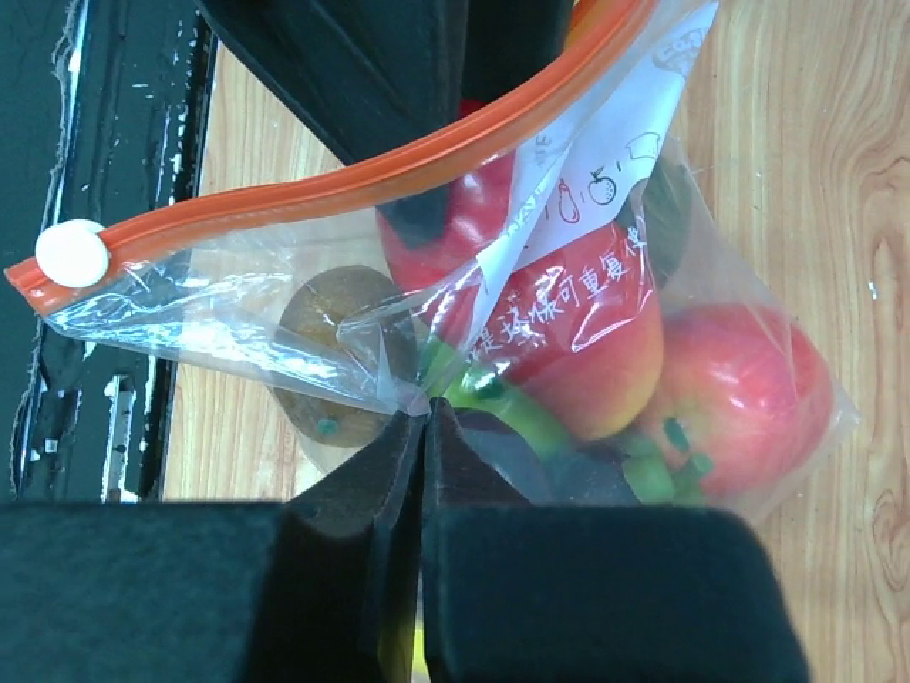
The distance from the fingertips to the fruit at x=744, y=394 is 4.7 in.
